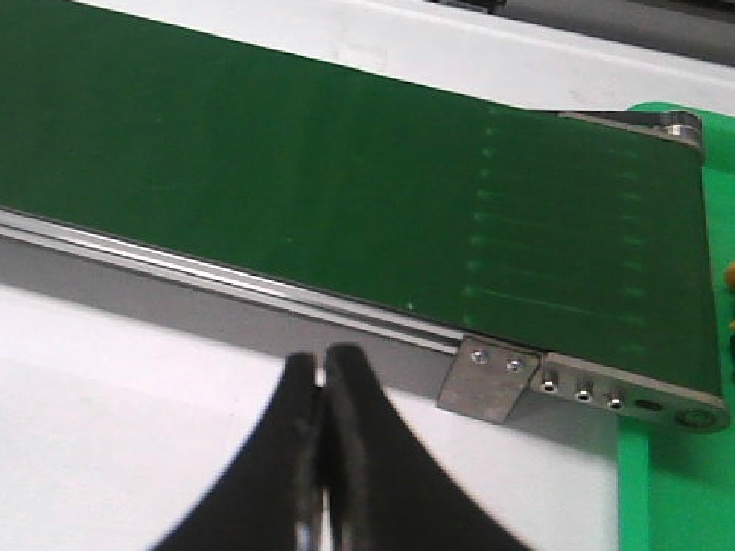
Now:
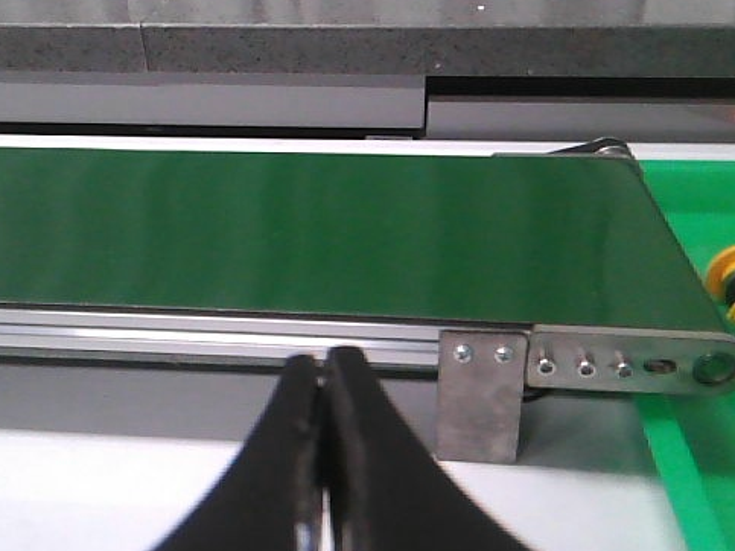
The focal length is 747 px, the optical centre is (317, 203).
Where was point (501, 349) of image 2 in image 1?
[514, 361]
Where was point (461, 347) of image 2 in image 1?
[479, 352]
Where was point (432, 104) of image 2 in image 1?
out of view
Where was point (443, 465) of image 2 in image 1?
[439, 413]
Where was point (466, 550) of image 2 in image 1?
on the gripper
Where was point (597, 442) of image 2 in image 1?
[575, 417]
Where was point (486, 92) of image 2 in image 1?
out of view
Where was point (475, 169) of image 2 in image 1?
[540, 131]
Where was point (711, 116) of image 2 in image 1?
out of view
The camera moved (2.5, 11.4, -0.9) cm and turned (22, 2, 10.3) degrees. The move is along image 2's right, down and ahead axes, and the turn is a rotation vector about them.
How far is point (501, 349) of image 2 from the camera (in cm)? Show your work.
Same point in image 1: (514, 361)
Lens distortion: small
With the camera's turn undone = (514, 361) rotated by (-22, -2, -10.3) degrees = (574, 655)
Disparity in y = 655 - 349 = 306 px
Pixels from centre = 655 - 203 = 452 px
Depth = (focal length · move down - pixels from centre · move ahead) / disparity = (747 · 11.4 - 452 · (-0.9)) / 306 = (8515.8 - (-406.8)) / 306 = 8922.6 / 306 = 29.2 cm
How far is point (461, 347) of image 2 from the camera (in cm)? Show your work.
Same point in image 1: (479, 352)
Lens distortion: small
With the camera's turn undone = (479, 352) rotated by (-22, -2, -10.3) degrees = (532, 651)
Disparity in y = 651 - 347 = 304 px
Pixels from centre = 651 - 203 = 448 px
Depth = (focal length · move down - pixels from centre · move ahead) / disparity = (747 · 11.4 - 448 · (-0.9)) / 304 = (8515.8 - (-403.2)) / 304 = 8919 / 304 = 29.3 cm
